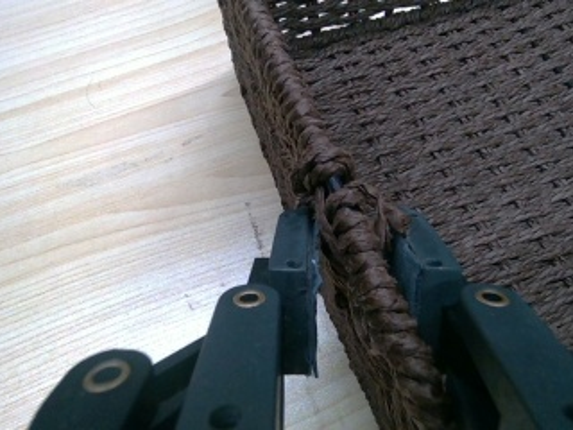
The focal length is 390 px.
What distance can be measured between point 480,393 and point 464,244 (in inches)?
5.27

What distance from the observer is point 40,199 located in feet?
0.770

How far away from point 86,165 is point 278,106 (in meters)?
0.163

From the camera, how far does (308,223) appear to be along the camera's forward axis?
98mm

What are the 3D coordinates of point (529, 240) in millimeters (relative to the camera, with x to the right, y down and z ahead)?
(118, 13, 182)

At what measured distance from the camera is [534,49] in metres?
0.234

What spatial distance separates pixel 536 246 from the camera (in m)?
0.180

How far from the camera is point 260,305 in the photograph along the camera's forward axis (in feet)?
0.229

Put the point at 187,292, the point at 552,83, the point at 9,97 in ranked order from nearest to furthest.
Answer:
the point at 187,292
the point at 552,83
the point at 9,97

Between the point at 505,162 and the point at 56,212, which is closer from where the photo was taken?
the point at 505,162

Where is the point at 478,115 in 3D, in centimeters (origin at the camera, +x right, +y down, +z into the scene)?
(11.0, -5.7, 21.6)

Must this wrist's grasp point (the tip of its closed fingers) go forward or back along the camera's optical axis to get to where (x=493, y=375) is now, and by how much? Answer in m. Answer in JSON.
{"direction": "back", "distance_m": 0.057}

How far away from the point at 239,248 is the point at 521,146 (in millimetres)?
164

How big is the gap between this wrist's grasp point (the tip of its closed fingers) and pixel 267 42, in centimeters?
7.8

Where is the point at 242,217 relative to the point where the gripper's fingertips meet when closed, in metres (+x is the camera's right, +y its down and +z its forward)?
(-0.040, -0.006, 0.104)

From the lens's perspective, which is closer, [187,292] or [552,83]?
[187,292]

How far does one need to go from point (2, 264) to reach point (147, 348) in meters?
0.099

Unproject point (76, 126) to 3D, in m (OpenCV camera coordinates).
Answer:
(-0.134, -0.057, 0.255)

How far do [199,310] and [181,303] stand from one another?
1.0 centimetres

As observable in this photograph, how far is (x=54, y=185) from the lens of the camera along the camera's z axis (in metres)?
0.238

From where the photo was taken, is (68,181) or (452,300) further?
(68,181)

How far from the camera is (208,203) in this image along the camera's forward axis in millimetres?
222

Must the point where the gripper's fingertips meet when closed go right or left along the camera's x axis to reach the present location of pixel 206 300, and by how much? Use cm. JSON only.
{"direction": "left", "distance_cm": 5.6}

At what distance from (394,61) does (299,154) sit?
0.534 feet

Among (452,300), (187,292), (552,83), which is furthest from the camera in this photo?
(552,83)

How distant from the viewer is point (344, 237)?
8.7 centimetres

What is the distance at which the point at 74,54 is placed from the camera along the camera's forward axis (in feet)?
0.928
